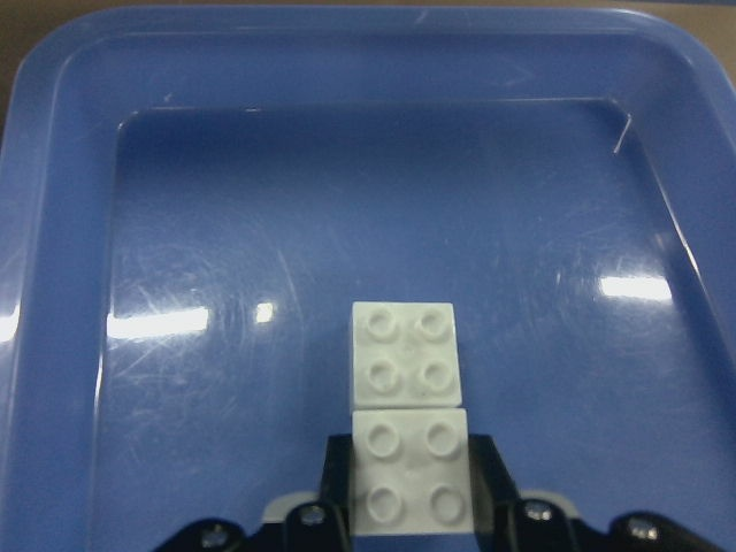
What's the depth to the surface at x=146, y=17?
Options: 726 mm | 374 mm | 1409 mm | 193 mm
193 mm

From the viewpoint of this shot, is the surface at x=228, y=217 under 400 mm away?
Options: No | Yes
Yes

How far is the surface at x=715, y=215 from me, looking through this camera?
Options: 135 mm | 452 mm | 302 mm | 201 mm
201 mm

